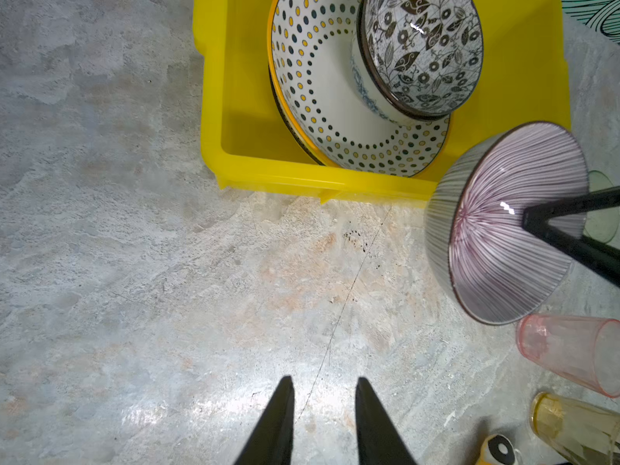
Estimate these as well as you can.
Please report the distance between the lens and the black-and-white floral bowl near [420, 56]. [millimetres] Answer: Close to 259 mm.
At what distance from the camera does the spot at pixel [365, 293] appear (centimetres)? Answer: Roughly 30 cm.
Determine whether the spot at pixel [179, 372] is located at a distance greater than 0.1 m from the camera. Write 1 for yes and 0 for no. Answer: 1
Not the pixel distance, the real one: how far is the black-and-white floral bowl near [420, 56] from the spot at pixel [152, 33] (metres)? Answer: About 0.26 m.
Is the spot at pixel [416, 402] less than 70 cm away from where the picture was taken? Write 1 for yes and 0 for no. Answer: 1
